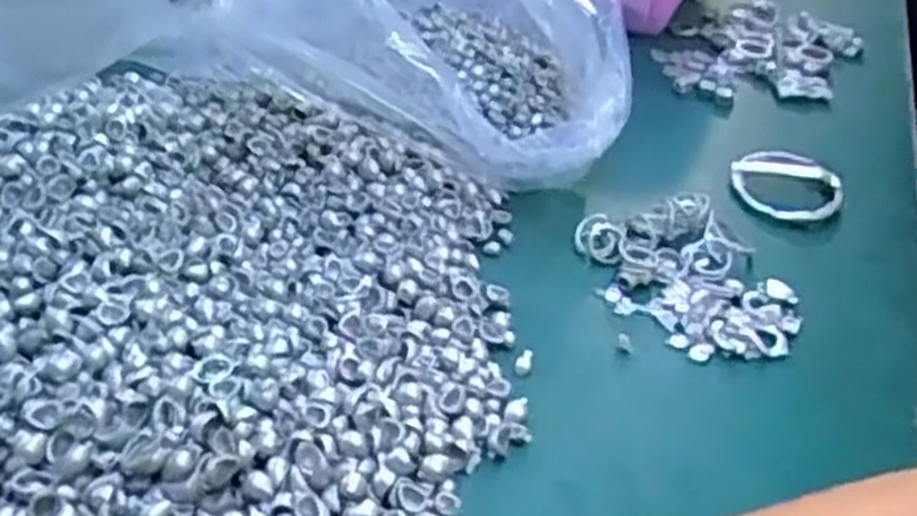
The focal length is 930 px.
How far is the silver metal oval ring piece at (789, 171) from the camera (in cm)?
53.1
